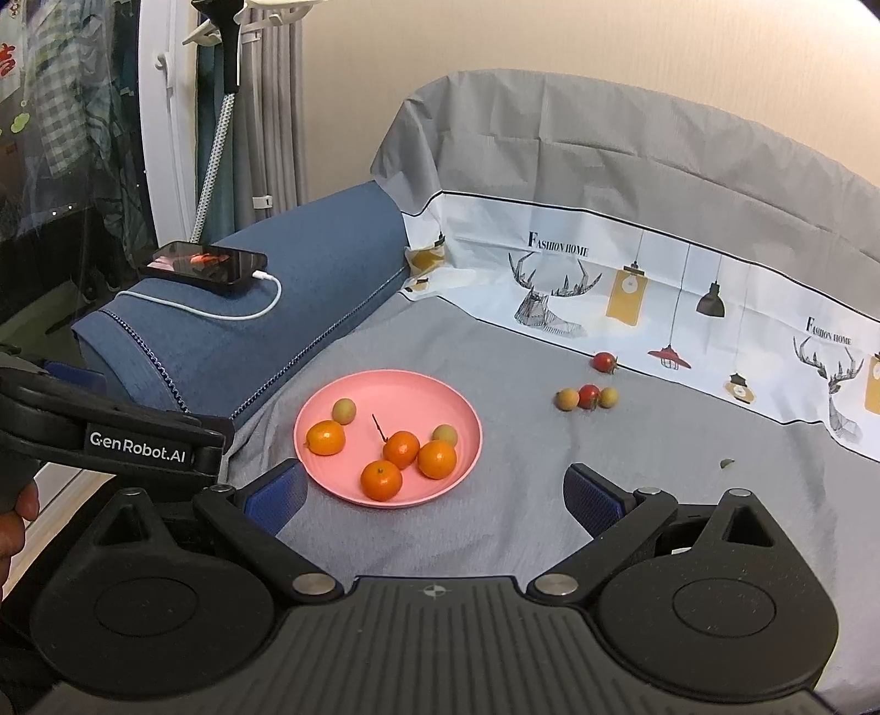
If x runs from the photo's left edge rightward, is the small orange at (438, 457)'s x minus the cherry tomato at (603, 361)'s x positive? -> No.
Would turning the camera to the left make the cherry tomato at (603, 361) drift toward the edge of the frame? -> Yes.
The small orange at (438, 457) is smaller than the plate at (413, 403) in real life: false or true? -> True.
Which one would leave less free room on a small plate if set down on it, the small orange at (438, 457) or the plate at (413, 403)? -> The plate.
